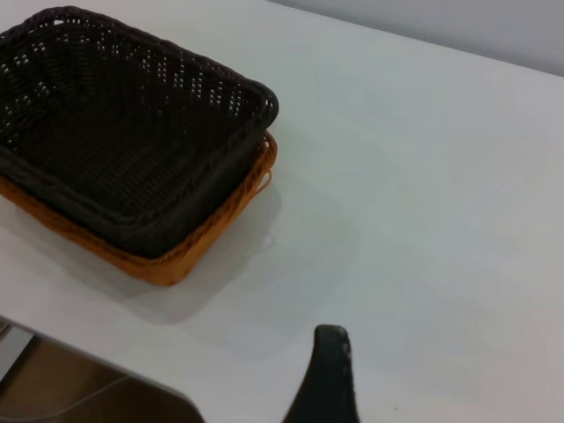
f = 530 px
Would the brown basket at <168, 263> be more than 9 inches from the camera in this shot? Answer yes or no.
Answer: Yes.
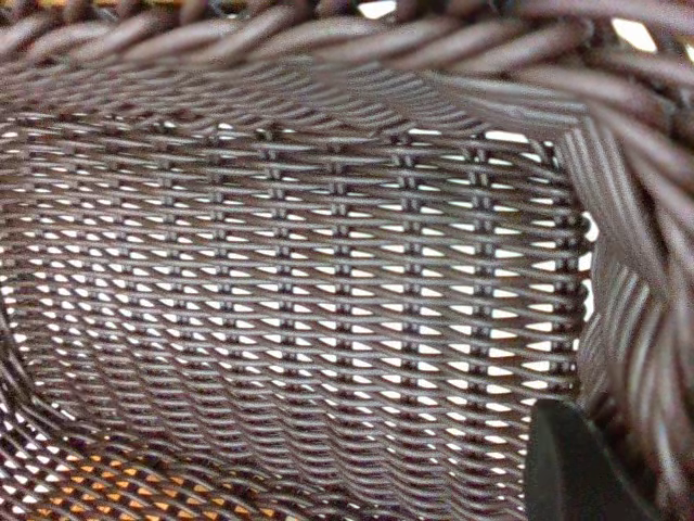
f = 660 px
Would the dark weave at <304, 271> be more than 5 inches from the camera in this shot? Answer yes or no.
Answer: Yes.
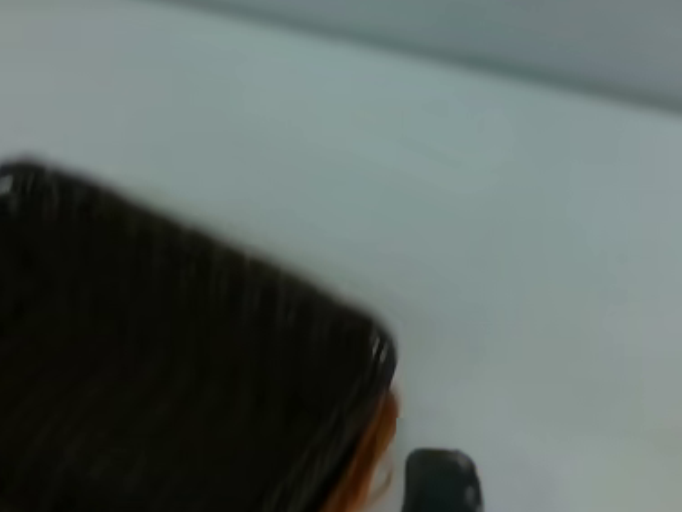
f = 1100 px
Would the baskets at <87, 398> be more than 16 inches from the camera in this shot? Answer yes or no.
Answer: Yes.
